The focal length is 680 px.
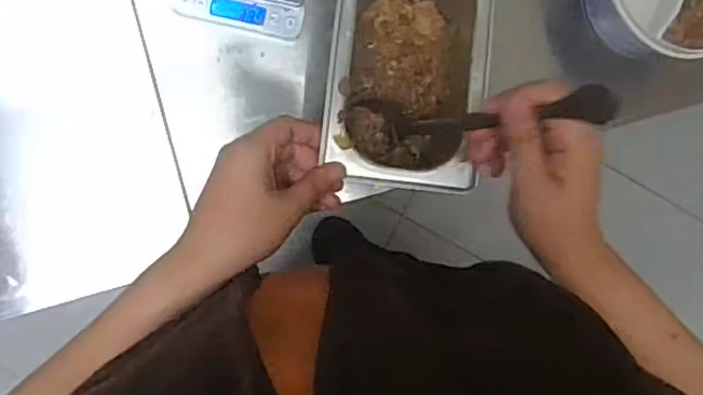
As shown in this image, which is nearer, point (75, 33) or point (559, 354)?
point (559, 354)

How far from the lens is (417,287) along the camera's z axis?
363 millimetres

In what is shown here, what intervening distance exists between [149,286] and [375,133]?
0.621 ft

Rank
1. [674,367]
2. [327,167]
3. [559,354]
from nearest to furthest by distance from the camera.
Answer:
1. [559,354]
2. [674,367]
3. [327,167]

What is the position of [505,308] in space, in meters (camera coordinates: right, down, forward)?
(0.080, 0.057, 0.352)

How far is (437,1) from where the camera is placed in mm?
531

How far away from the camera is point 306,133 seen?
0.453 m

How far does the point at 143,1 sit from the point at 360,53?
18.1 cm

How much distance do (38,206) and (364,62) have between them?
11.19 inches

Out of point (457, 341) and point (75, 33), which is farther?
point (75, 33)

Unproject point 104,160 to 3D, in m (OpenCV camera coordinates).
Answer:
(-0.198, -0.031, 0.550)

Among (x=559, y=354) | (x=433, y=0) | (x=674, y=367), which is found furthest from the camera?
(x=433, y=0)

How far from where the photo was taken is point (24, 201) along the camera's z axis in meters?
0.545

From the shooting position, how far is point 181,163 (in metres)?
0.548

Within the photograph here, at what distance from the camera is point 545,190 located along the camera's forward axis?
1.276ft

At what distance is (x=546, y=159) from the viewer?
385 millimetres

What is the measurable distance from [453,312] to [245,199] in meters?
0.142

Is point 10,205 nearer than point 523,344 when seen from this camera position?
No

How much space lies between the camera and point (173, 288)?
38.6 centimetres

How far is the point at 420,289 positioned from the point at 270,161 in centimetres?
12.9

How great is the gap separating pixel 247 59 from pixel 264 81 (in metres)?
0.022

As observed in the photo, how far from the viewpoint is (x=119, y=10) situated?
544 millimetres

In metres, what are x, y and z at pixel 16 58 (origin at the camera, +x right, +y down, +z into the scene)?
(-0.267, -0.111, 0.543)
